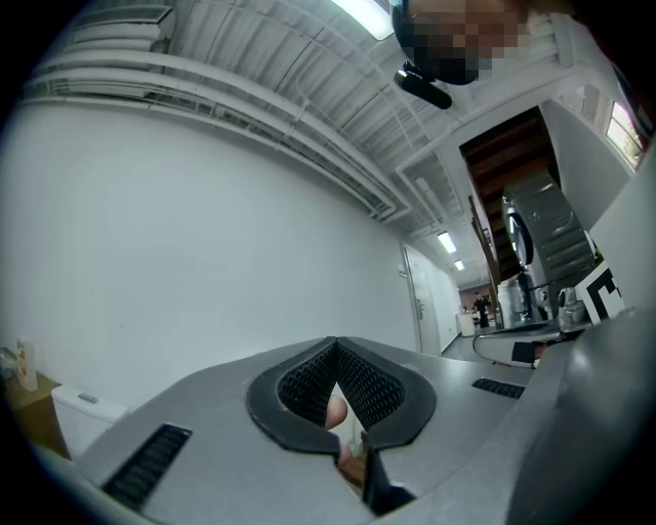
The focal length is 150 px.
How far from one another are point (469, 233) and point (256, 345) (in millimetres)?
4270

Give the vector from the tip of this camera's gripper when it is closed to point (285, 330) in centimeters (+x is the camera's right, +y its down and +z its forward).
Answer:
(-27.0, 34.7, 72.2)

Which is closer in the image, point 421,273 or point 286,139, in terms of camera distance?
point 286,139

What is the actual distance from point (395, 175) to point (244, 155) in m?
1.686

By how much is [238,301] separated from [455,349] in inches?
174.06

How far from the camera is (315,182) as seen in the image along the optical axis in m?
1.519

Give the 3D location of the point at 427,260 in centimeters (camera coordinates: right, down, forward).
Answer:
(215.8, -0.4, 314.8)

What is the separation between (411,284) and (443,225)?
126.2cm

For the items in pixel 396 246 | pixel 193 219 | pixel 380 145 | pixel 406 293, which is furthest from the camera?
pixel 396 246

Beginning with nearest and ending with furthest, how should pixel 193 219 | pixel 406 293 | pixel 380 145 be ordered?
1. pixel 193 219
2. pixel 380 145
3. pixel 406 293

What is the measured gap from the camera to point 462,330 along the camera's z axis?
3.437 metres

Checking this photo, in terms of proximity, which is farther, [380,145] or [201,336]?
[380,145]

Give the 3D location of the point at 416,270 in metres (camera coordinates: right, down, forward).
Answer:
(1.468, 0.156, 2.475)

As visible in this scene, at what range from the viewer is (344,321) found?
1.135 m

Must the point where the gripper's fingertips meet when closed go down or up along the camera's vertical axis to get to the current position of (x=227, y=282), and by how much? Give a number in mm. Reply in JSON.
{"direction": "down", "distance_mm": 59}

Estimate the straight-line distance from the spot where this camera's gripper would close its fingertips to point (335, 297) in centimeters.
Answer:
107.8

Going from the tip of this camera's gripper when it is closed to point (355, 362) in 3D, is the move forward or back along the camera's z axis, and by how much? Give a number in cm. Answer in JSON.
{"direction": "back", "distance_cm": 2.7}

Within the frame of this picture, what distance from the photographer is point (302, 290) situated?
100.5 centimetres

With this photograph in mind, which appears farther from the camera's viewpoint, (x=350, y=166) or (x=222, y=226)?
(x=350, y=166)

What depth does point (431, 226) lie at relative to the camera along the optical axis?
2363 mm

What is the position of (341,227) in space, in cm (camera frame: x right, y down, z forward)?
(10.7, -34.0, 152.6)

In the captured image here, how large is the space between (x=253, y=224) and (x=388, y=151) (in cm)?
162.9

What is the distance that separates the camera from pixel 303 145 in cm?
137.0

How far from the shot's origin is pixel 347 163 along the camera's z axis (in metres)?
1.360

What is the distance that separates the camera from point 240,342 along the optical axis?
657mm

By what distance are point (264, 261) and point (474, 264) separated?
6.025 metres

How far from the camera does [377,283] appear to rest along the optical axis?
1594 millimetres
